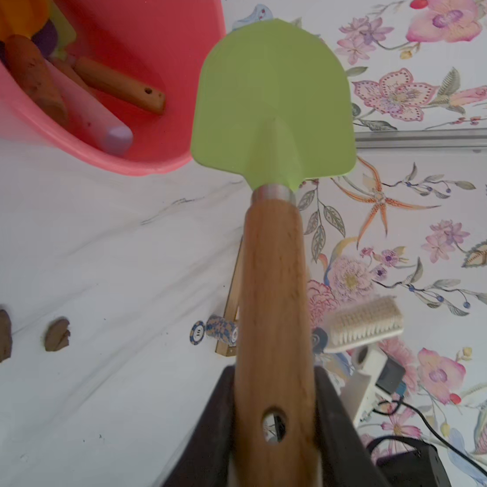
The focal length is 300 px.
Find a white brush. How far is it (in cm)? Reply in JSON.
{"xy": [367, 323], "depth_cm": 30.8}
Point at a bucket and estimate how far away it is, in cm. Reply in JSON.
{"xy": [142, 10], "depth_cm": 29.4}
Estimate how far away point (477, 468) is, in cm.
55.5
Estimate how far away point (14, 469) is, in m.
0.313
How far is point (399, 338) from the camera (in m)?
0.651
